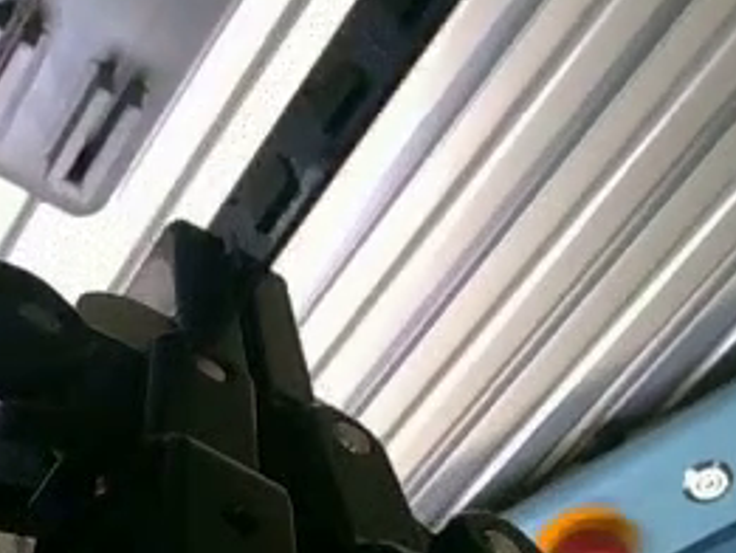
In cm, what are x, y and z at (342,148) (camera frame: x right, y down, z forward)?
(-0.4, -1.6, 14.4)

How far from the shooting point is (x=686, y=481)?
405mm

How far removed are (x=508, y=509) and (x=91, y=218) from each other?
0.197 meters

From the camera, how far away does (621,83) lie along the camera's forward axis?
14.82 inches

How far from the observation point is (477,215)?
1.268 ft

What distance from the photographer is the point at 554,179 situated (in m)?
0.386

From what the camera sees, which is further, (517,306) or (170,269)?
(517,306)

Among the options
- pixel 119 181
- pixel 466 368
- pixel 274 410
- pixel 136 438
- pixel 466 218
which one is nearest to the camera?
pixel 136 438

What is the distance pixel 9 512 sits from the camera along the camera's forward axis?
0.337ft

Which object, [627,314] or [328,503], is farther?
[627,314]

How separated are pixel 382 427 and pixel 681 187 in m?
0.131

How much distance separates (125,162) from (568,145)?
0.475ft

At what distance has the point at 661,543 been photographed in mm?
415

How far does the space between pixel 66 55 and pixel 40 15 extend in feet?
0.045

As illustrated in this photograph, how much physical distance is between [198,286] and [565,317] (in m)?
0.283

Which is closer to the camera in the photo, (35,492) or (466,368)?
(35,492)

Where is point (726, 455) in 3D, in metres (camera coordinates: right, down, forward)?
(0.120, 0.062, 0.404)

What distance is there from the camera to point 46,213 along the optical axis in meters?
0.361

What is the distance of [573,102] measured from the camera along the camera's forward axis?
1.235ft

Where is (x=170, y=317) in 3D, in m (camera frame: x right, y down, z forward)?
(-0.024, 0.005, 0.134)

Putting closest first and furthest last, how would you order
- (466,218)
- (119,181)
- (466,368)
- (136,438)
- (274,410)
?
(136,438) < (274,410) < (119,181) < (466,218) < (466,368)

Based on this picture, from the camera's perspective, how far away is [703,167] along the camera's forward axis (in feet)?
1.290
